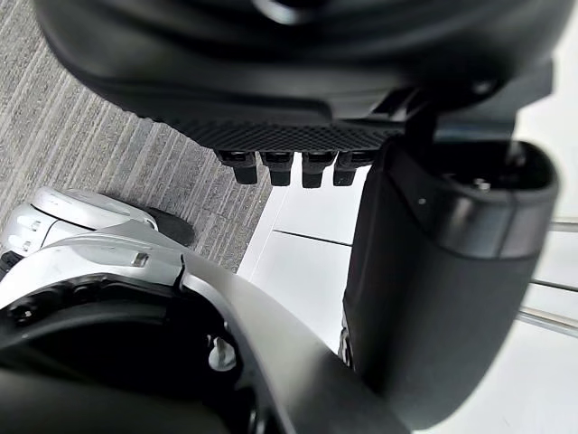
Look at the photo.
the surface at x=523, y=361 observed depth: 0.171 m.
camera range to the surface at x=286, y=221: 0.544 m.
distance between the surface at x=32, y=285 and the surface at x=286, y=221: 0.466 m.
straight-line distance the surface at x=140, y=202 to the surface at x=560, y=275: 0.633 m.
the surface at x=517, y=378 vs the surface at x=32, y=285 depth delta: 0.088 m.
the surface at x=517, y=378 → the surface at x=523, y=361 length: 0.012 m.
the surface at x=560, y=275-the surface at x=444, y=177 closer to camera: The surface at x=444, y=177.
